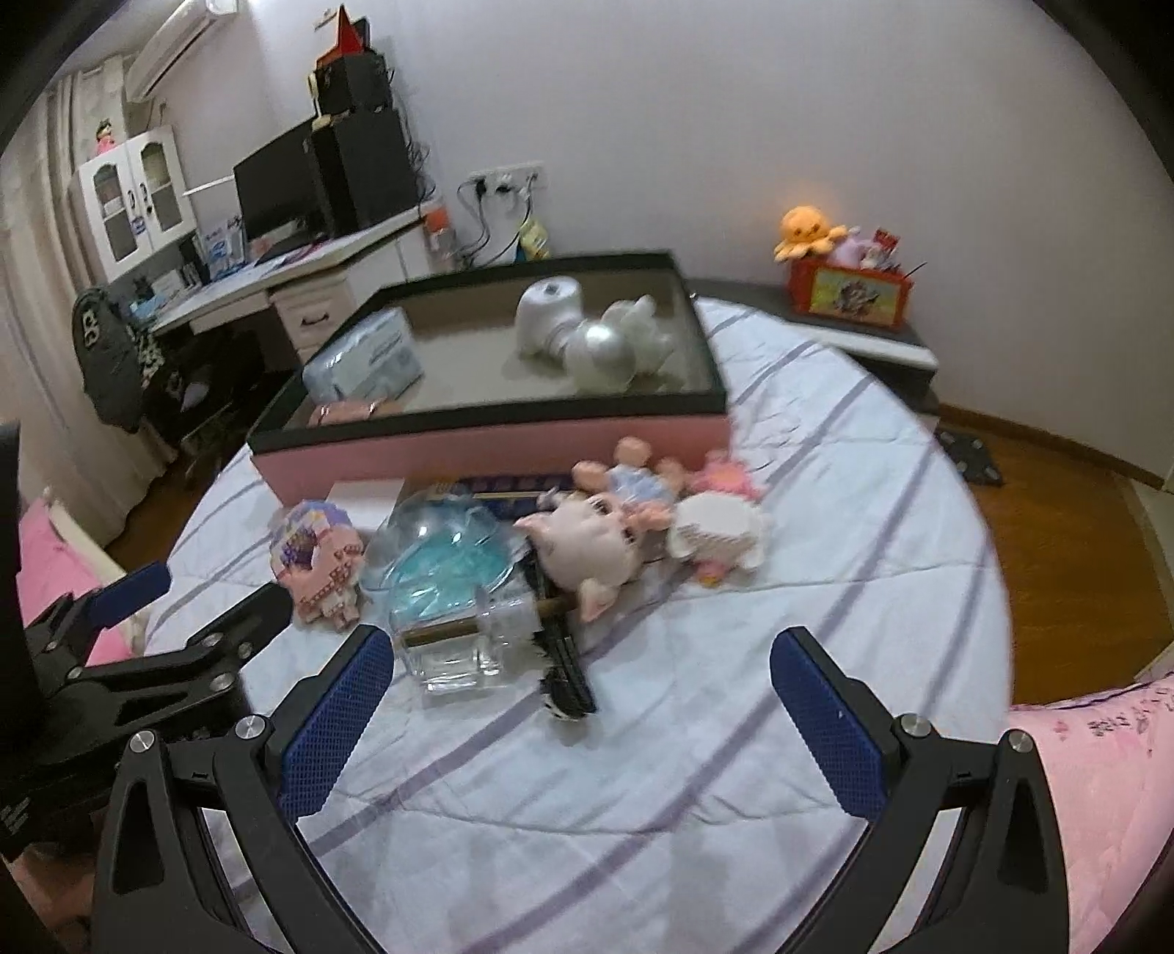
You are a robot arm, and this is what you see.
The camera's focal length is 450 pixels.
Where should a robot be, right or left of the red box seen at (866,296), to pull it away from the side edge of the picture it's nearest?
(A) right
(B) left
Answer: B
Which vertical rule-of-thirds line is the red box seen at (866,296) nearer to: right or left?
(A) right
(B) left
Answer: A
